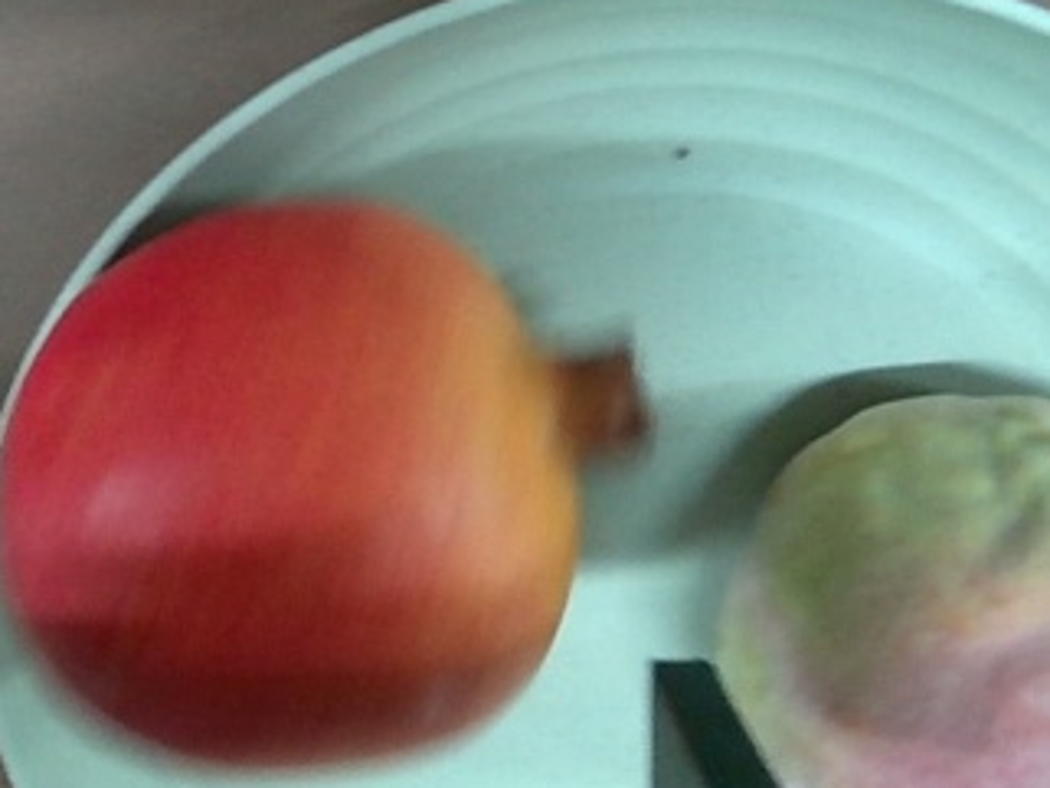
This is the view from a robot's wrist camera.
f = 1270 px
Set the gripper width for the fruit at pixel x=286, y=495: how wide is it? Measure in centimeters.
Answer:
Approx. 8 cm
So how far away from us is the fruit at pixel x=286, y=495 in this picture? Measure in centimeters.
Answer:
Approx. 16 cm
